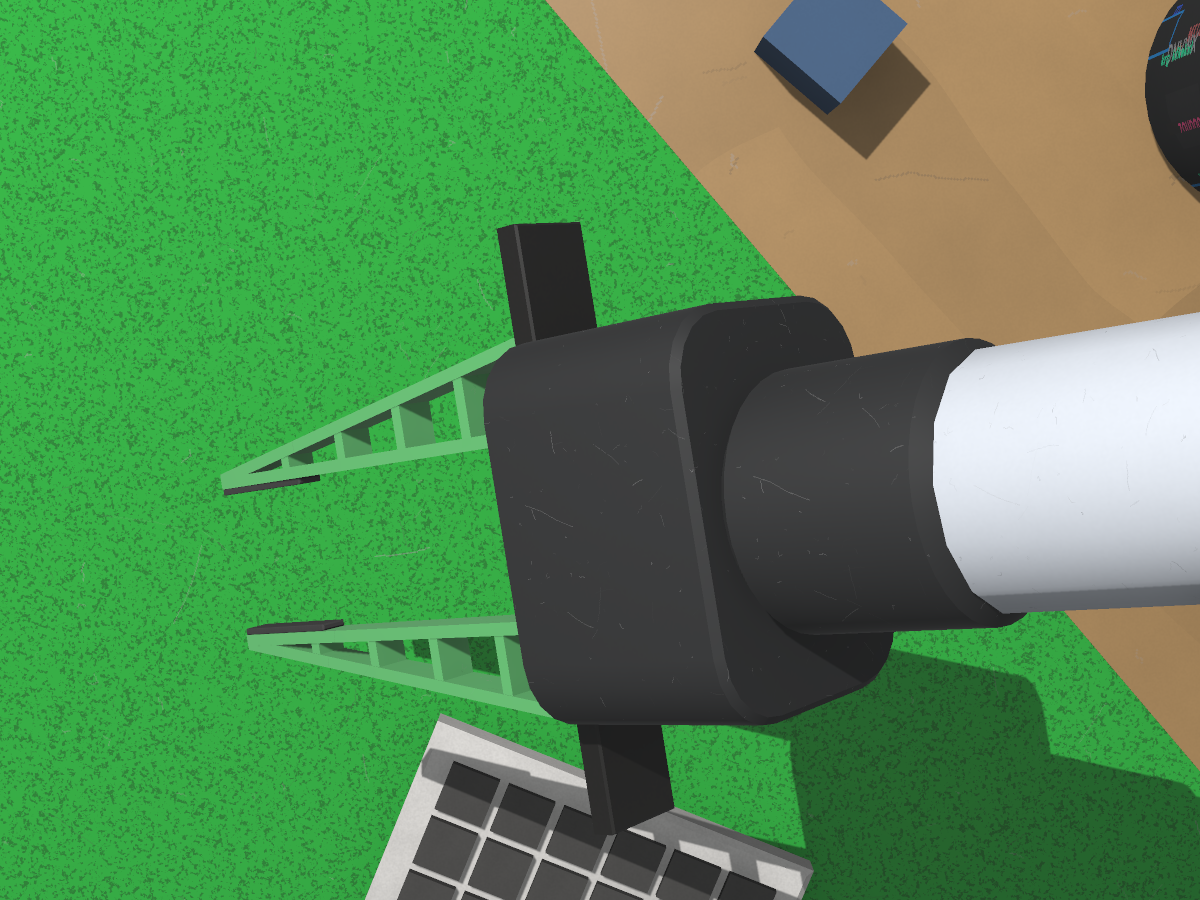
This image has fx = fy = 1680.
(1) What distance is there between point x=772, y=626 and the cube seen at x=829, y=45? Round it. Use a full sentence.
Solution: A straight line from point x=772, y=626 to the cube seen at x=829, y=45 would be 0.25 m long.
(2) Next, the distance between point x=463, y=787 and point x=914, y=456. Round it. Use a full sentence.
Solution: Between point x=463, y=787 and point x=914, y=456, the distance is 0.30 m.
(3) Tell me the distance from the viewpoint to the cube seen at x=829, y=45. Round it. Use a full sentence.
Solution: In this image, the depth of the cube seen at x=829, y=45 is roughly 0.50 m.
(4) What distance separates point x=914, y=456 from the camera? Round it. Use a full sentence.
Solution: Looking through the camera, point x=914, y=456 is about 0.27 m away.
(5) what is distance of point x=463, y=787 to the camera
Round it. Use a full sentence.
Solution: Looking through the camera, point x=463, y=787 is about 0.53 m away.
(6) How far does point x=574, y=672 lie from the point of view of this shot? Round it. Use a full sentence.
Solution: In this image, the depth of point x=574, y=672 is roughly 0.32 m.
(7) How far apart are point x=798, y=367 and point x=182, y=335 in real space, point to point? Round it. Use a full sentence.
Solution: The actual distance between point x=798, y=367 and point x=182, y=335 is close to 0.29 m.
